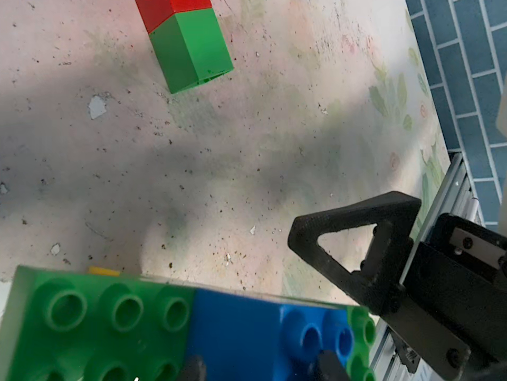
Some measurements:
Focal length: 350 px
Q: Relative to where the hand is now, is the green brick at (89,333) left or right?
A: left
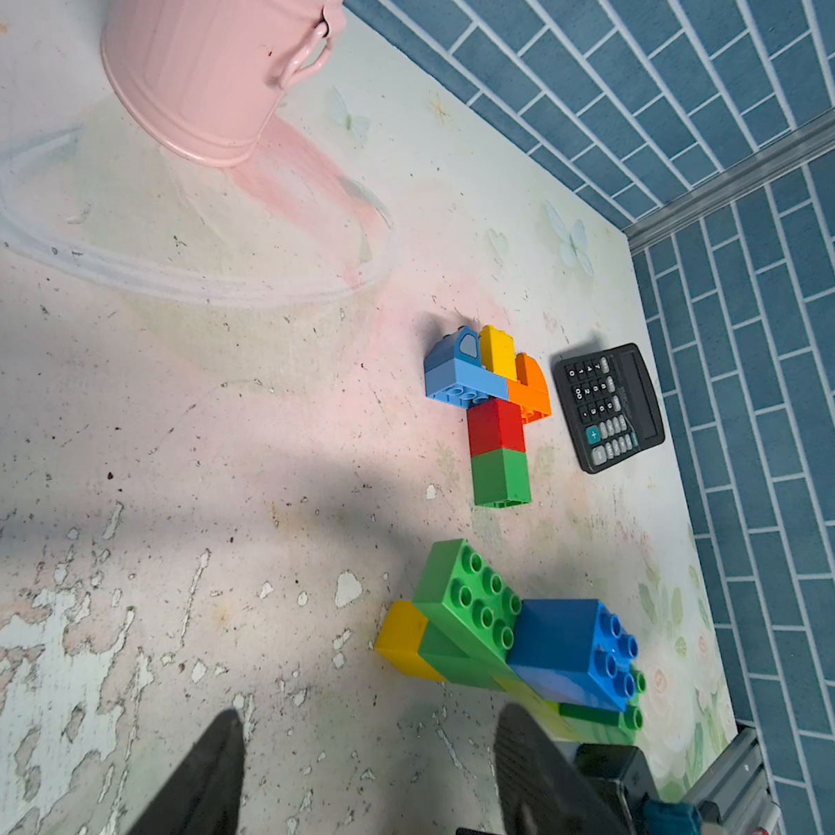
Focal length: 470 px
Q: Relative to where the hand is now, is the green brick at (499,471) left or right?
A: right
